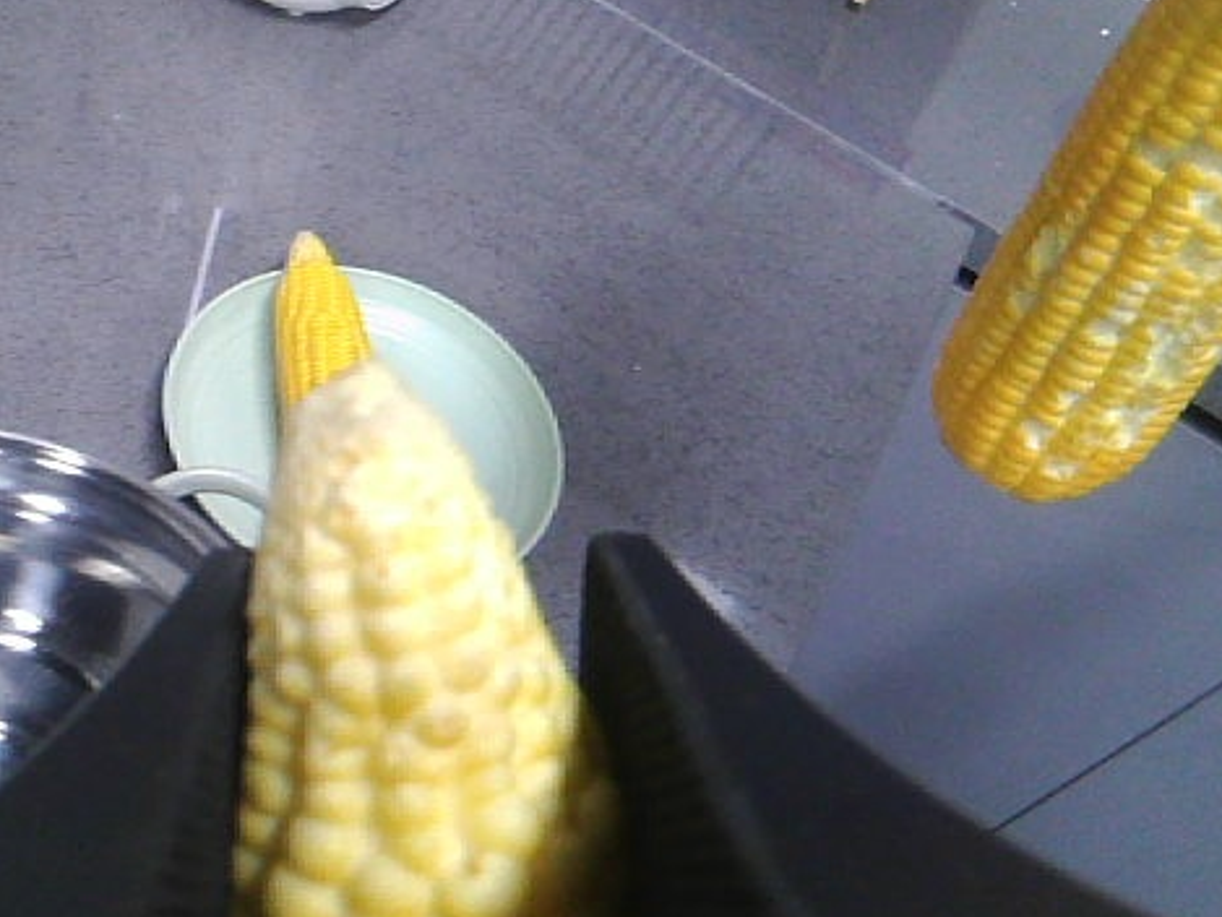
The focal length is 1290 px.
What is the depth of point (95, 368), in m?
0.608
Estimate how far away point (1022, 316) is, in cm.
27.7
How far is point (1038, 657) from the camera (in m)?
1.124
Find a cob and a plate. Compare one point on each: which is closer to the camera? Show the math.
Cob: at (428, 803), depth ≈ 8.2 cm
Plate: at (433, 339), depth ≈ 66.7 cm
Comparison: 8.2 < 66.7
Closer to the camera: cob
